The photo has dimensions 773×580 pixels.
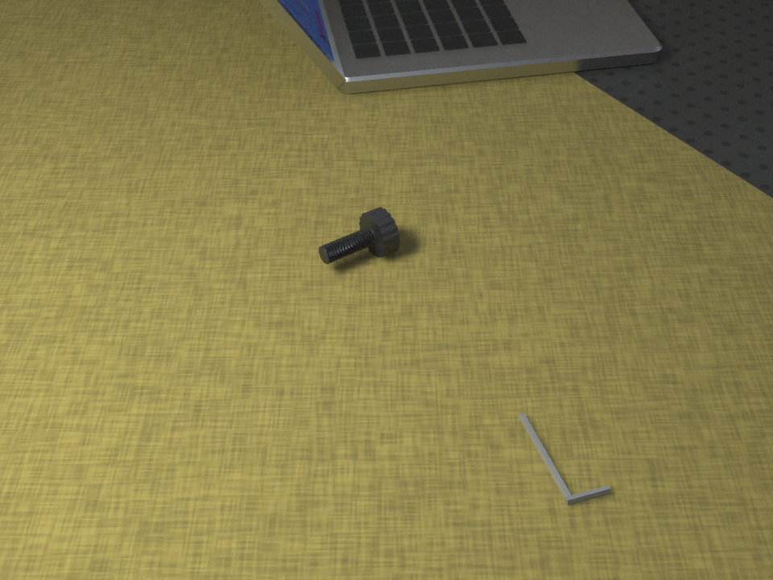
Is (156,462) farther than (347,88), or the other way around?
(347,88)

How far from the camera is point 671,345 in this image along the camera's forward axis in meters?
0.499

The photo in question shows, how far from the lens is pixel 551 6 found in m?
0.737

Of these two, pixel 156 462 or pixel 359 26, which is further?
pixel 359 26

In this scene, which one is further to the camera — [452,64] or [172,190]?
[452,64]

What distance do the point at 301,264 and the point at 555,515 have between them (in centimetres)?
19.3

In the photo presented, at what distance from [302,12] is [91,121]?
0.144m

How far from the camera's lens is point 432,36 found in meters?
0.705

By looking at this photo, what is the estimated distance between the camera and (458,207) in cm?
58.4

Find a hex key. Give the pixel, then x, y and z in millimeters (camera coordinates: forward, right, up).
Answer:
[555,472], at (439, 69, -74)

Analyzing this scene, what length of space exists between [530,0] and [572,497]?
42.3 centimetres

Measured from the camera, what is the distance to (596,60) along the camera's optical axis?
68.6cm

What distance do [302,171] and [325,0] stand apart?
19.1 centimetres

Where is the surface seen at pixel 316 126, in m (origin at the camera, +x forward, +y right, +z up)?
(0.648, -0.042, 0.098)

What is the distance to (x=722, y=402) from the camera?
471 millimetres

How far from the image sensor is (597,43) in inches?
27.37

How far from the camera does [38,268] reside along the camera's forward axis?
0.549 m

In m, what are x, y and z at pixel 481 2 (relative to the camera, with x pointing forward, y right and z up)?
(0.740, 0.065, 0.196)
